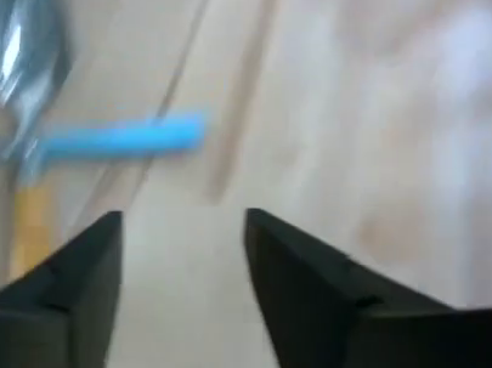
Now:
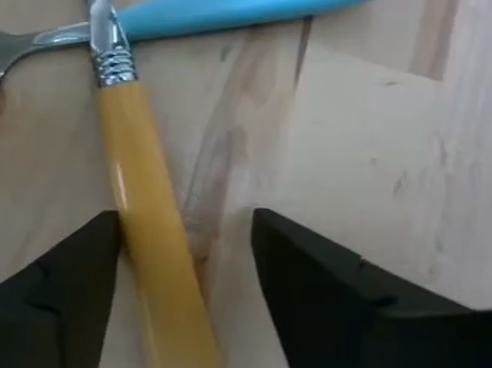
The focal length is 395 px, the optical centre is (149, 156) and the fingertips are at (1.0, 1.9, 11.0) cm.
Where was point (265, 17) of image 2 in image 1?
[124, 152]
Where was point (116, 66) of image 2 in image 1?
[29, 173]
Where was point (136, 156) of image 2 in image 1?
[33, 244]
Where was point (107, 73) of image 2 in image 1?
[23, 178]
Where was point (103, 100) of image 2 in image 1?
[17, 199]
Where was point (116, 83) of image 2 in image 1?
[26, 187]
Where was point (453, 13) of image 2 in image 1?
[232, 165]
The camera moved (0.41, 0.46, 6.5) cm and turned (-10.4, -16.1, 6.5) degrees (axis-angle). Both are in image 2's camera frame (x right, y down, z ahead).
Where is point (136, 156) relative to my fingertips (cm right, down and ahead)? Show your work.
In image 1: (33, 244)
Lens distortion: small, but the parallax is too slight for a reliable depth
Depth by eye ≈ 9.9 cm
Right of the camera = (x - centre x) · depth / focal length = (136 - 149) · 9.9 / 395 = -0.3 cm
Down from the camera = (y - centre y) · depth / focal length = (156 - 156) · 9.9 / 395 = 0.0 cm
From the fingertips = (right, down, depth) - fingertips = (-0.3, 0.0, 9.9) - (1.0, 1.9, 11.0) = (-1.3, -1.9, -1.1) cm
Between the fingers? no
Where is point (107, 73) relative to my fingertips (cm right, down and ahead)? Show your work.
In image 1: (23, 178)
Lens distortion: small
Without the rotation = (23, 178) rotated by (10.4, 16.1, -6.5) degrees = (137, 114)
Shift in y = 114 - 73 = 41 px
Pixels from centre = 114 - 156 = -42 px
Depth = (focal length · move down - pixels from centre · move ahead) / shift = (395 · 0.46 - (-42) · 6.5) / 41 = (181.7 - (-273)) / 41 = 454.7 / 41 = 11.1 cm
Right of the camera = (x - centre x) · depth / focal length = (107 - 149) · 11.1 / 395 = -1.2 cm
Down from the camera = (y - centre y) · depth / focal length = (73 - 156) · 11.1 / 395 = -2.3 cm
From the fingertips = (right, down, depth) - fingertips = (-1.2, -2.3, 11.1) - (1.0, 1.9, 11.0) = (-2.2, -4.2, 0.1) cm
Between the fingers? no
